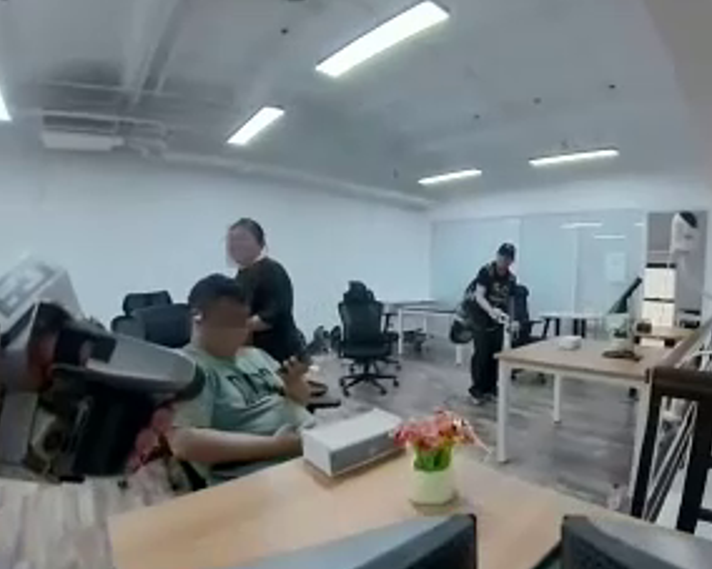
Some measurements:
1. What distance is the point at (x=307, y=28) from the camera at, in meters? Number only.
3.726
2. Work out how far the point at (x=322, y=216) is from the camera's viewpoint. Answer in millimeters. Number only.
6591
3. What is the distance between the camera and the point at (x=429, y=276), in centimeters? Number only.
745.9
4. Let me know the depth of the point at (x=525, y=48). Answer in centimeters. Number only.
345.2
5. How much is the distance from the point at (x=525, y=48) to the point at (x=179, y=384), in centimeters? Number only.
444.6
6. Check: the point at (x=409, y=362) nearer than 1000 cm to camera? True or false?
True
